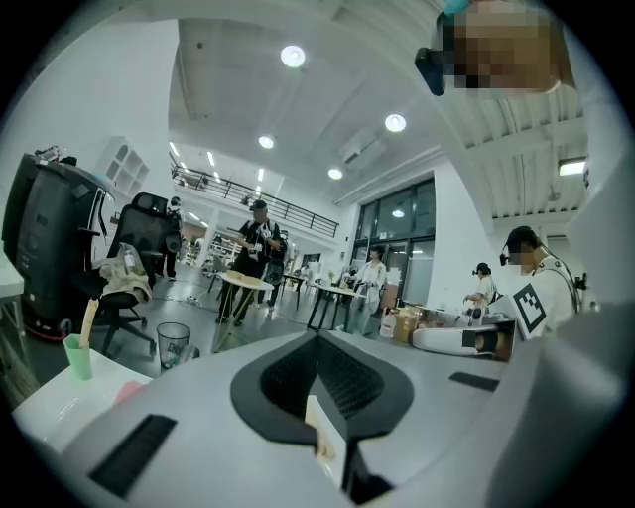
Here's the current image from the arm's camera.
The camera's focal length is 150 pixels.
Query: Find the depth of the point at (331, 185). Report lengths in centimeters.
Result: 691.1 cm
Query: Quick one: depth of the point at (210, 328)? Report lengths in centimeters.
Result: 138.7 cm
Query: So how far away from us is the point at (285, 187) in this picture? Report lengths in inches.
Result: 261.6 in
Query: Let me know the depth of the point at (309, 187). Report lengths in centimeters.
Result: 717.3 cm
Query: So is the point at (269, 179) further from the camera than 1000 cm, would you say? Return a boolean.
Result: False
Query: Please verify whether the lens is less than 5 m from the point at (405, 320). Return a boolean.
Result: True
